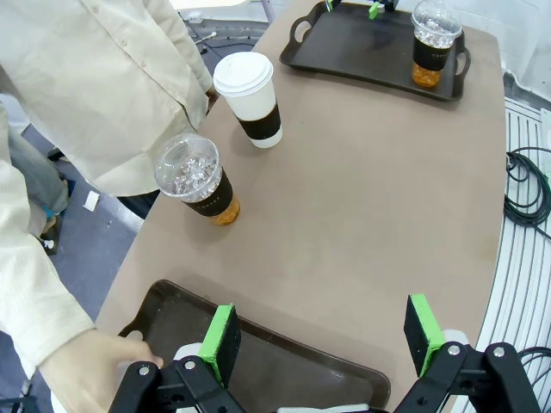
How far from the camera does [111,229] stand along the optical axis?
1634 millimetres

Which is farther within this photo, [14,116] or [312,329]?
[14,116]

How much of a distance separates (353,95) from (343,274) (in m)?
0.349

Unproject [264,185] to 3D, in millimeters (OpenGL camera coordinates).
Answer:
(-17, 44, -529)

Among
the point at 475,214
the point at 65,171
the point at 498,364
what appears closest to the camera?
the point at 498,364

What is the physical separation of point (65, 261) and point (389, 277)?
1911 mm

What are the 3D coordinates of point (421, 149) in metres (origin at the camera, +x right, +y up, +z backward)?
(0.255, 0.107, -0.494)

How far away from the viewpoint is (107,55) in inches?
17.06

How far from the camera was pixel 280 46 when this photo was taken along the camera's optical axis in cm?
67.6

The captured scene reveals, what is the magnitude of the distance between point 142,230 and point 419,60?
0.607 m

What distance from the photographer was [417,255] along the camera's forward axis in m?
0.428

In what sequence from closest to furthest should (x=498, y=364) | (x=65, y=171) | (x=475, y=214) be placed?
1. (x=498, y=364)
2. (x=475, y=214)
3. (x=65, y=171)

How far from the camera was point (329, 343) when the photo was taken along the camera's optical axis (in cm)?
40.6

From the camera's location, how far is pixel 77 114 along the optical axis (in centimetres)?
45.3

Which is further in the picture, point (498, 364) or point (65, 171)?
point (65, 171)

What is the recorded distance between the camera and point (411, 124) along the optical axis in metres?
0.517

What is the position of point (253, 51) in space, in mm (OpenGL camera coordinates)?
(-51, 388, -689)

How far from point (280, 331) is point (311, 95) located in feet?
1.450

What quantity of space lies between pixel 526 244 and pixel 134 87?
846 mm

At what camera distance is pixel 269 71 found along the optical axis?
42.4cm

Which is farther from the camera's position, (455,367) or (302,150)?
(302,150)

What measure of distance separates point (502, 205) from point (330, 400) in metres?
0.409

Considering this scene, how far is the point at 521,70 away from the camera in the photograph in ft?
2.199
